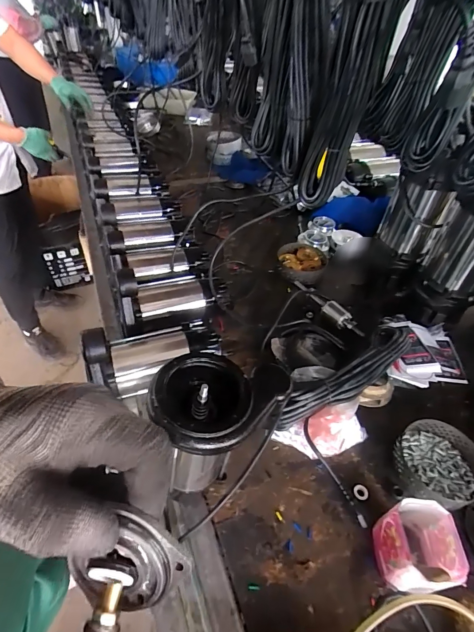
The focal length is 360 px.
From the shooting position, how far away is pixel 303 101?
0.528 metres

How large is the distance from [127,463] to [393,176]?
123.3cm

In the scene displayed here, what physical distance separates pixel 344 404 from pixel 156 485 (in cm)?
48.6

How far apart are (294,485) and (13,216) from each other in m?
1.416

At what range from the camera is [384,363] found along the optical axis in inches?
25.61

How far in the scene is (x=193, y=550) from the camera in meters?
0.496

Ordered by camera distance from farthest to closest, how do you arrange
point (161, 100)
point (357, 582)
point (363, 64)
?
point (161, 100) > point (357, 582) > point (363, 64)

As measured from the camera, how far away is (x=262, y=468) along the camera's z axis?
579 millimetres

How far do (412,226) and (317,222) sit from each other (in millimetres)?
308

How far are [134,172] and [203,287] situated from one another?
22.61 inches

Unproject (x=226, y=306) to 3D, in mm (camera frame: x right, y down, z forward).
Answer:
(-22, -21, 761)

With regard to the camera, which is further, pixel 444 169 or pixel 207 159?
pixel 207 159

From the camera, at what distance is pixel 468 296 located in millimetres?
776

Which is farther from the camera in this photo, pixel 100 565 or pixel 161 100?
pixel 161 100

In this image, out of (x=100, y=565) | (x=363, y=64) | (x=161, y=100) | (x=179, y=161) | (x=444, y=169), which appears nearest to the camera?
(x=100, y=565)

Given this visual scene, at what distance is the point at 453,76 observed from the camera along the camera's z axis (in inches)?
13.40

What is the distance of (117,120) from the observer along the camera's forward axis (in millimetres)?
1395

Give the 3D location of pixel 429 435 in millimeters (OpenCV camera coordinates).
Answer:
(346, 214, 638)

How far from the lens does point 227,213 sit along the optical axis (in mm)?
1067

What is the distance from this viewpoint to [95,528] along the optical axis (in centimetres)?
16.4

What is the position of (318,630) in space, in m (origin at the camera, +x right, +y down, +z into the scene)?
(0.102, 0.394, 0.446)

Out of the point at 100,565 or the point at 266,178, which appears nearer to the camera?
the point at 100,565

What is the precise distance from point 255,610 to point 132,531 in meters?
0.393
